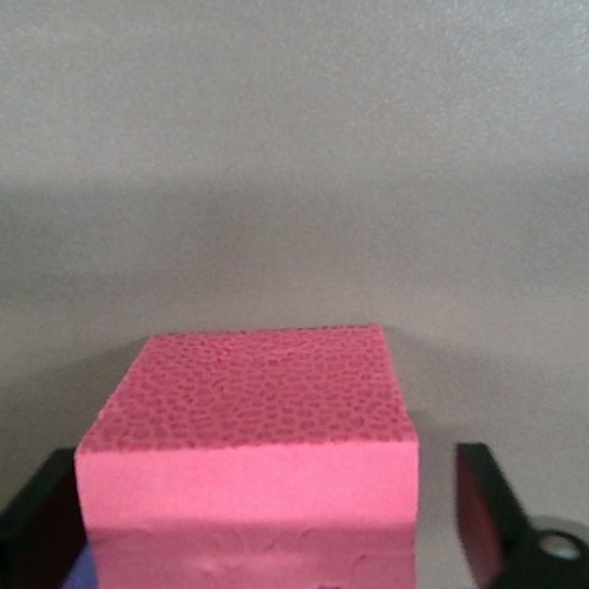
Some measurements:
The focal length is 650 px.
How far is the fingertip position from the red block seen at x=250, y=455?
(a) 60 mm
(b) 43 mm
(a) 60 mm
